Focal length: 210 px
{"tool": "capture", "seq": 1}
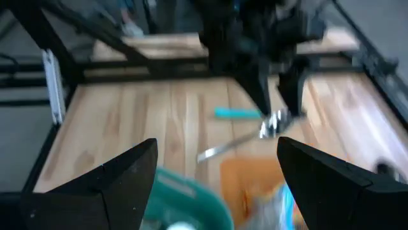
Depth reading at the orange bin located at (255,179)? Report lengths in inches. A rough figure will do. ~15in
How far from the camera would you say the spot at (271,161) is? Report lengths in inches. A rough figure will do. ~14in
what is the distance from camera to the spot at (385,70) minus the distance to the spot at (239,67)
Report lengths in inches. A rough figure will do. ~9in
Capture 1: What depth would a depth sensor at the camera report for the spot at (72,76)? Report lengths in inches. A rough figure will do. ~20in
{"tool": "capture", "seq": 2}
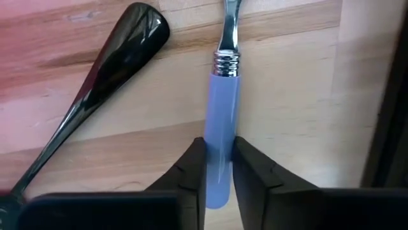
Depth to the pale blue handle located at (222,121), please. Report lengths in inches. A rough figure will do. ~4in
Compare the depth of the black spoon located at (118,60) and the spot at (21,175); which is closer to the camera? the black spoon located at (118,60)
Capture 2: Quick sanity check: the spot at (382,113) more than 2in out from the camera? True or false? true
